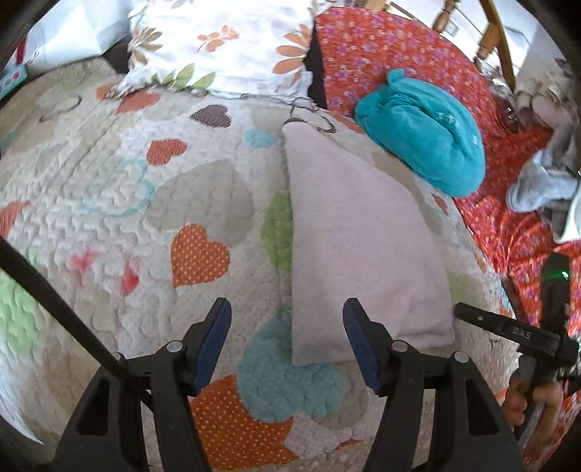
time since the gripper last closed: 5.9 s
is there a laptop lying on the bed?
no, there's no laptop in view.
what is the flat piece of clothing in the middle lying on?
it's lying on a quilt with a pattern of hearts and circles.
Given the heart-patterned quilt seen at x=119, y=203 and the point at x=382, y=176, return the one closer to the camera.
the heart-patterned quilt seen at x=119, y=203
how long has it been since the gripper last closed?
it's been 5.9 seconds since the gripper last closed.
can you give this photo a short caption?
folded garment on a patterned bed
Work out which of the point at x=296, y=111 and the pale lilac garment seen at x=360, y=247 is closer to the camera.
the pale lilac garment seen at x=360, y=247
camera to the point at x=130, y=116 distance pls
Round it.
approx. 26 cm
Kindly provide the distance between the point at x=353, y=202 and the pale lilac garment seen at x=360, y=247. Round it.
approx. 5 cm
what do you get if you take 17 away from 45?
28
